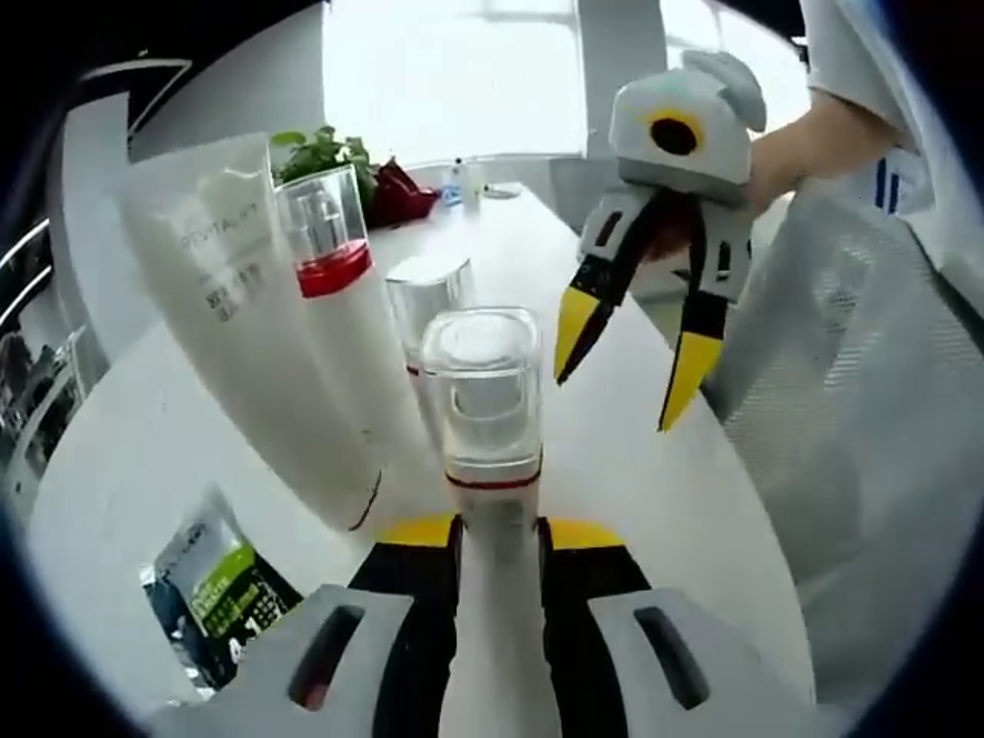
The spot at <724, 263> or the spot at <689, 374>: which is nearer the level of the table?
It's the spot at <689, 374>.
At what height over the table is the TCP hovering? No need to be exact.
The drop is 2 in.
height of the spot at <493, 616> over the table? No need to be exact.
It's 0 in up.
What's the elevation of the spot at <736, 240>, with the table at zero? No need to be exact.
It's 5 in up.
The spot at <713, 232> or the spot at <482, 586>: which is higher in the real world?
It's the spot at <713, 232>.
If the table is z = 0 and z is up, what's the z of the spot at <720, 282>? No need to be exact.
Its height is 4 in.
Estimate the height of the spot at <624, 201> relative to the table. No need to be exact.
It's 5 in up.
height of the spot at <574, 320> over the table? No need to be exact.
It's 3 in up.
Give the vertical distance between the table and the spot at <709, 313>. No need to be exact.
It's 4 in up.
